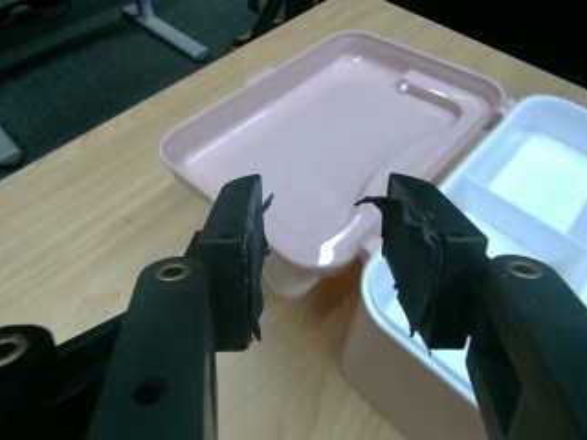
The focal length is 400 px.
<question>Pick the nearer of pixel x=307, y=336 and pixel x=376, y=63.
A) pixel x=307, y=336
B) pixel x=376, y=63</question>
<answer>A)</answer>
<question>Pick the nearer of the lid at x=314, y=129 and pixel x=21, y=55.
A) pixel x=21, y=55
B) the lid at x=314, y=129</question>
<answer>B)</answer>
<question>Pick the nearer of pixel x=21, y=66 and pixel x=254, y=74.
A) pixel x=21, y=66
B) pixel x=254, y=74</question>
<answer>B)</answer>
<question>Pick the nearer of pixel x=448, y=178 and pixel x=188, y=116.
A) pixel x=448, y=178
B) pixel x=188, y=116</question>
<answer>A)</answer>
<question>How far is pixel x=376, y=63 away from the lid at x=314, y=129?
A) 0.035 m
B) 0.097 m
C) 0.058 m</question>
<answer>B)</answer>
